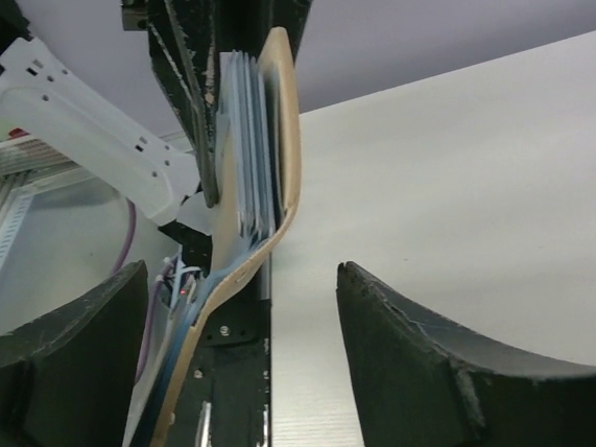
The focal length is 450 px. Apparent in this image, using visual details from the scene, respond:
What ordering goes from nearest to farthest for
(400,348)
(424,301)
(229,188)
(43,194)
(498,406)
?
(498,406) < (400,348) < (229,188) < (424,301) < (43,194)

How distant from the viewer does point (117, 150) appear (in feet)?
1.278

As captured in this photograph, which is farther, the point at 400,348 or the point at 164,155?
the point at 164,155

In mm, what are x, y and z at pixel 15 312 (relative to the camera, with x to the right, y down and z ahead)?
(-412, 131, 614)

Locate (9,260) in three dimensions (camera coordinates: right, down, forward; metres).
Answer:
(-0.475, 0.062, 0.693)

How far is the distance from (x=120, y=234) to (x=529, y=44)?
65.7 centimetres

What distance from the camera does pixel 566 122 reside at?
0.550 m

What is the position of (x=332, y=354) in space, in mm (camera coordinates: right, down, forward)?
(33, 130, 454)

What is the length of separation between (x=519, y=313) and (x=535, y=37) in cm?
44.3

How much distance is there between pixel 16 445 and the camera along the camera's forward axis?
0.058 meters

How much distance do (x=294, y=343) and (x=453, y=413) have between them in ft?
1.377

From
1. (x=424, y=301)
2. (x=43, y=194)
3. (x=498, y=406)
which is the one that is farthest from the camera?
(x=43, y=194)

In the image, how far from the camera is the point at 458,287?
46.2 centimetres

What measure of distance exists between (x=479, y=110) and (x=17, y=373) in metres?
0.628

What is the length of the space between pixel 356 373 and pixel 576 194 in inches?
18.21

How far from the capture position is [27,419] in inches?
2.36

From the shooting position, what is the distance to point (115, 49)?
0.653 metres

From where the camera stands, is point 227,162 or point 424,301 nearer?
point 227,162

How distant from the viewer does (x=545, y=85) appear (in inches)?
23.49

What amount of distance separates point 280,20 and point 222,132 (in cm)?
4.5

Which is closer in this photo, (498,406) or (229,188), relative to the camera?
(498,406)

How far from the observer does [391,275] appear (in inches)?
19.30

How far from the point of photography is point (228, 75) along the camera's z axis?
0.146m
